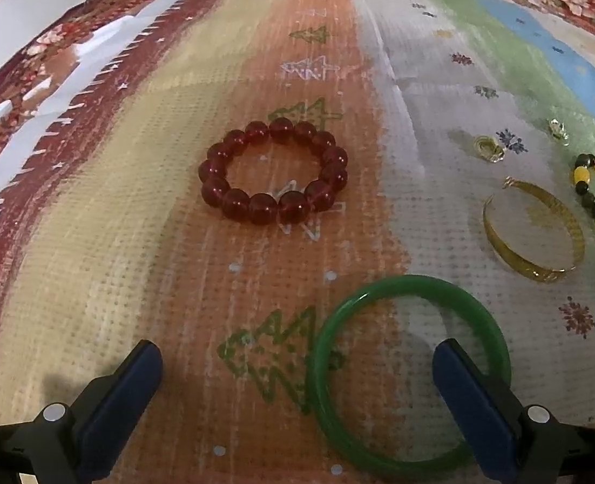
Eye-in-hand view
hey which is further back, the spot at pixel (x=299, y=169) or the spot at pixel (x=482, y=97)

the spot at pixel (x=482, y=97)

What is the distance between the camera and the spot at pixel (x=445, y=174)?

16cm

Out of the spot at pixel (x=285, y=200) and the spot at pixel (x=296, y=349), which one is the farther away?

the spot at pixel (x=285, y=200)

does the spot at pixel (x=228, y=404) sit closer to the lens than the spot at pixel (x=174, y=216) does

yes

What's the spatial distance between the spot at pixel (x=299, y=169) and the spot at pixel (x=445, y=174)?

8cm

